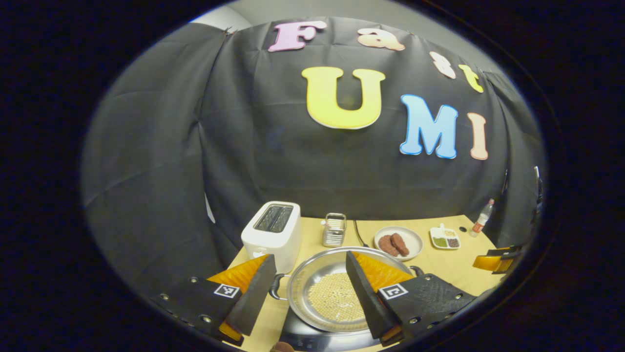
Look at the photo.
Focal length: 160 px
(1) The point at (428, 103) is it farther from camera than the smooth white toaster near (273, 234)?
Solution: yes
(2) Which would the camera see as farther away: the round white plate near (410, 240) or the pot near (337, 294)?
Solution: the round white plate
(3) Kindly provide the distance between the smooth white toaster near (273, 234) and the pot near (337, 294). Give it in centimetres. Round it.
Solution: 24 centimetres
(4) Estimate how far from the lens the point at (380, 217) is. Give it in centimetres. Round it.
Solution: 73 centimetres
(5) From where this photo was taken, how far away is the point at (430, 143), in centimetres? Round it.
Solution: 57 centimetres
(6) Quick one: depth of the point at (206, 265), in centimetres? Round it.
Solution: 56 centimetres
